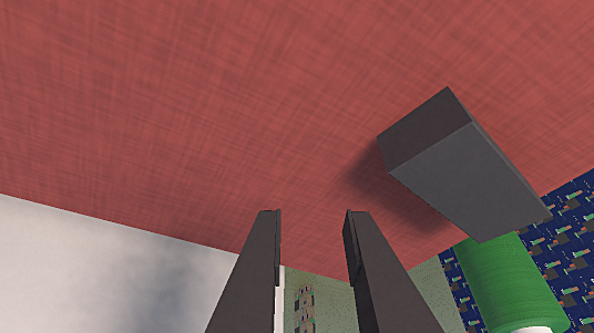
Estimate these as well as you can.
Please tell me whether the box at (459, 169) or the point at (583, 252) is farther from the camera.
point at (583, 252)
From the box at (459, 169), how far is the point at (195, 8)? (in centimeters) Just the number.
14.6
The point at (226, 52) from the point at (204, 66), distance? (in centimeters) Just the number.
1.4
